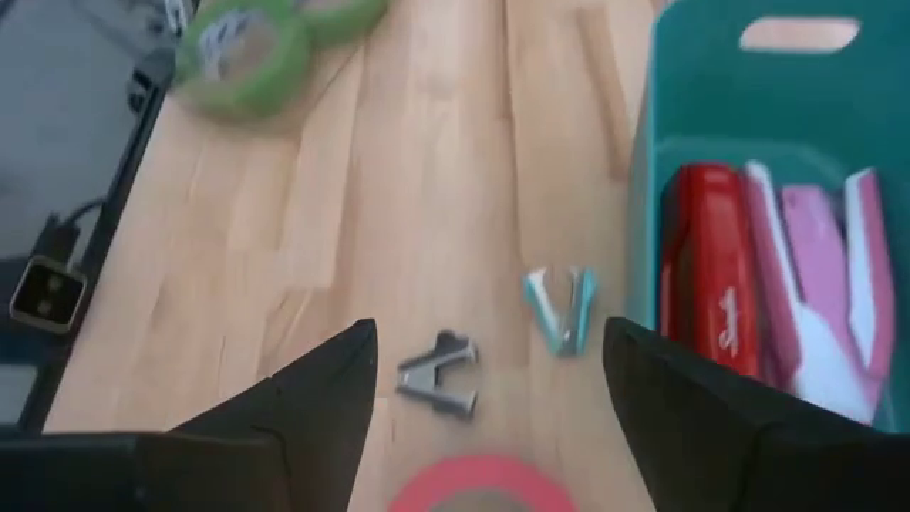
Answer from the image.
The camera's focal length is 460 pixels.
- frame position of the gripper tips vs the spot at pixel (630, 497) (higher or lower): higher
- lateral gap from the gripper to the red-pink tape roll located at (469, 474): 1 millimetre left
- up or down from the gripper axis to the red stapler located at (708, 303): down
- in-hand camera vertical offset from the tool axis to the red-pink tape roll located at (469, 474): 144 millimetres down
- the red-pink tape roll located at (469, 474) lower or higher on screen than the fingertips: lower
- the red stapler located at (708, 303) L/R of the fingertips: right
